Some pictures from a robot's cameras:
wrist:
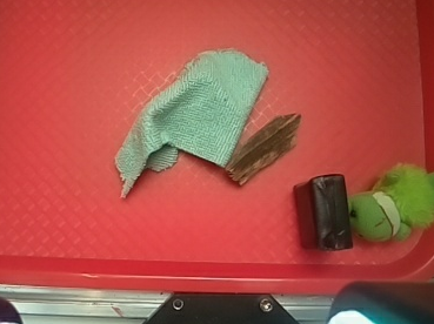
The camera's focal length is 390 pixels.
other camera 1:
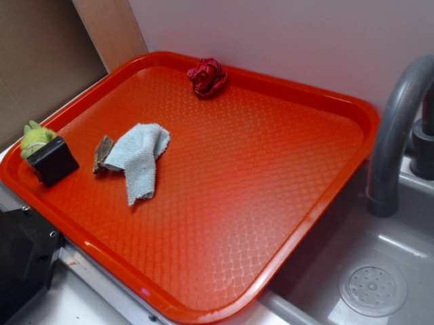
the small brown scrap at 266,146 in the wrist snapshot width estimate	2.6 cm
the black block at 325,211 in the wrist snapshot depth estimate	25.4 cm
